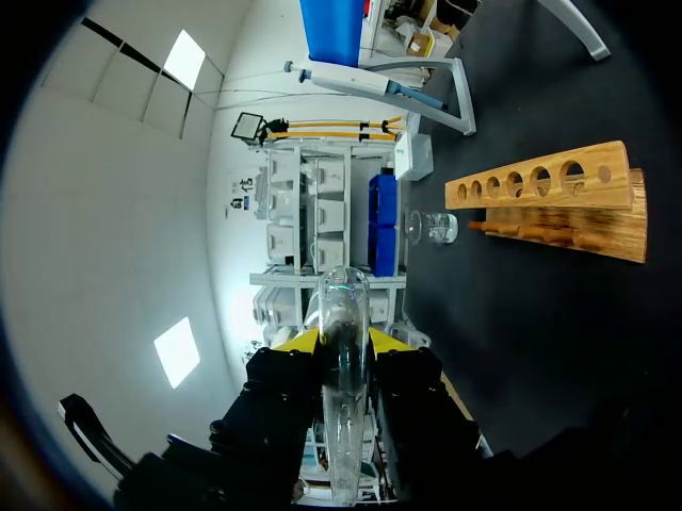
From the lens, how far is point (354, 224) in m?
2.384

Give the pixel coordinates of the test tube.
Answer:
(343, 309)

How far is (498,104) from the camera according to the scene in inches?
8.50

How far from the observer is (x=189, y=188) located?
6.391 ft

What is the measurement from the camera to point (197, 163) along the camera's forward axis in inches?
79.98

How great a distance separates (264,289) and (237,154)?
1567 mm

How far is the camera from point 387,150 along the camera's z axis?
2059 millimetres

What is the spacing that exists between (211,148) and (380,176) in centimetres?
210.6

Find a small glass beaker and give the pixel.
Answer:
(432,226)

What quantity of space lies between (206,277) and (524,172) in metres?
2.939

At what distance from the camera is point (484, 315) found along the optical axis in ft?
0.959

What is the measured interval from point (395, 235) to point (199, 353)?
2561 mm

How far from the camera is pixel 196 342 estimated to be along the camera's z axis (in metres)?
2.032

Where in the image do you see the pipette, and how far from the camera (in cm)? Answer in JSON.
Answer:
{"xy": [362, 80], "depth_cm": 22.9}

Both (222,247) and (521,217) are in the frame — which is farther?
(222,247)

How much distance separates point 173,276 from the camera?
5.699 feet

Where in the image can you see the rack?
[544, 196]

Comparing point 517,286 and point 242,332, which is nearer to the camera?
point 517,286

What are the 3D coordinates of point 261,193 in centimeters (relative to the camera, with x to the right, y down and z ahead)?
(-92.0, -60.6, 229.8)

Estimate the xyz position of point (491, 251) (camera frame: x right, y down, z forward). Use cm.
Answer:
(21.7, 0.5, 28.3)

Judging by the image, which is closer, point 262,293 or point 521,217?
point 521,217
